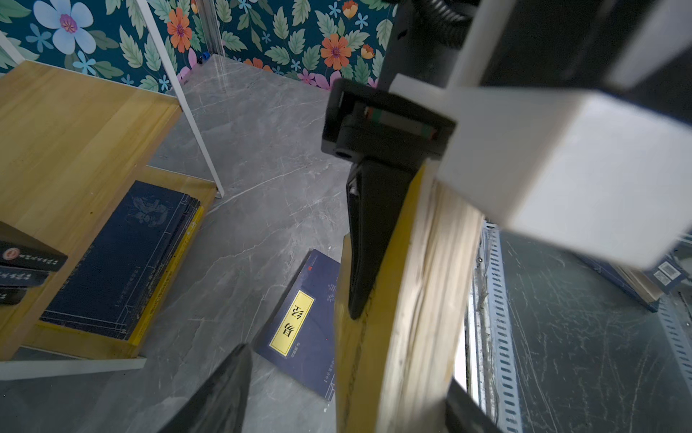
forward end effector travel left to the navy book at pixel (94, 304)	158 mm
the navy book at pixel (94, 304) lateral side vs the fingertips	left
the yellow title label at pixel (292, 323) lateral displacement from the jaws	left by 61 mm
fingertip advance needed to reach the yellow title label at pixel (292, 323)	219 mm
